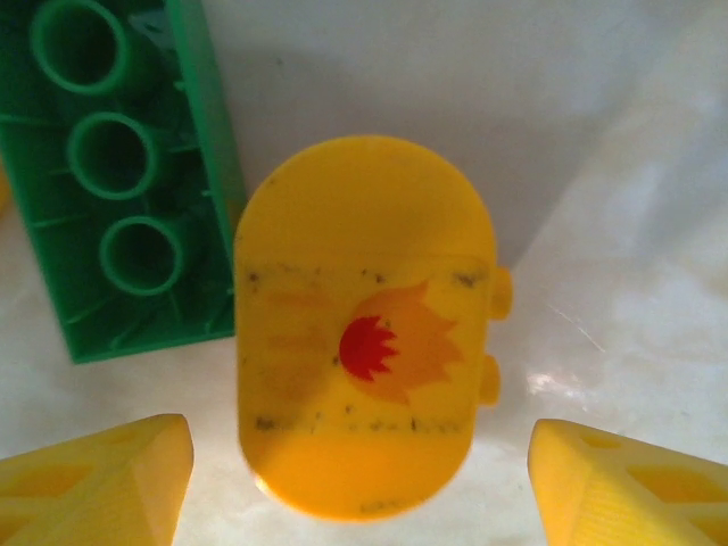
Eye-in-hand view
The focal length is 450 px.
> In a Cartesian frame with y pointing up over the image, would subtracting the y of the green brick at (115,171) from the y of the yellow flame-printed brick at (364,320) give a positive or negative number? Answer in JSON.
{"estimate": "negative"}
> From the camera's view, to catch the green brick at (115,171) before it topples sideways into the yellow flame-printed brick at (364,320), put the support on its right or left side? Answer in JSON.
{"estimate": "right"}
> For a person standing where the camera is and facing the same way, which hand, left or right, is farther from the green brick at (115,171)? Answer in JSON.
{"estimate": "right"}
